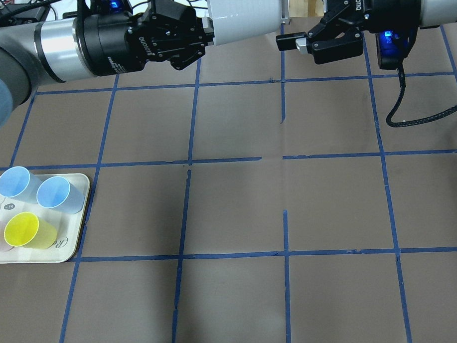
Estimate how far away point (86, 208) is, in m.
0.86
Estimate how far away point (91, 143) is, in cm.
93.7
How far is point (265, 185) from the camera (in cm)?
85.7
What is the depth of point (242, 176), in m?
0.87
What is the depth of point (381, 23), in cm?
41.4
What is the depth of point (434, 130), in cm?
89.6
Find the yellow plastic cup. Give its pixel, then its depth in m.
(23, 229), 0.804 m
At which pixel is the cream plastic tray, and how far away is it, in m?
(68, 226), 0.838 m
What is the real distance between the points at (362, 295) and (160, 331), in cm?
43.4
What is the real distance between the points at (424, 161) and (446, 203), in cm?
11.5
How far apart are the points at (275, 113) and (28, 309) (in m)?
0.73
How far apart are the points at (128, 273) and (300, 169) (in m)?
0.46
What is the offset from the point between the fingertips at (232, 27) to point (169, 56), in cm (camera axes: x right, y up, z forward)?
-8.6, -3.6, 0.5
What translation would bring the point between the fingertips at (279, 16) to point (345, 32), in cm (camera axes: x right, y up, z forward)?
7.7, -3.9, -4.8
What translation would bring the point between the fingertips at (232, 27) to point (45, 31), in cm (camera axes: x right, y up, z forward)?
-21.5, -2.4, -5.1
